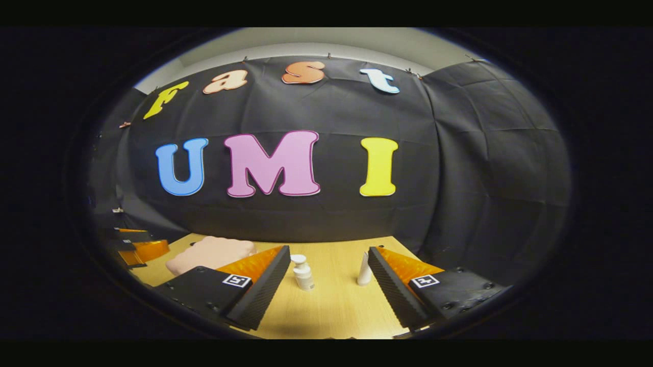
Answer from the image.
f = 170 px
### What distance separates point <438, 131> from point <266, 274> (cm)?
94.3 cm.

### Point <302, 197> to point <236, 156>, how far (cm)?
31.5 cm.

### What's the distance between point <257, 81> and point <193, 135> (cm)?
38.3 cm.

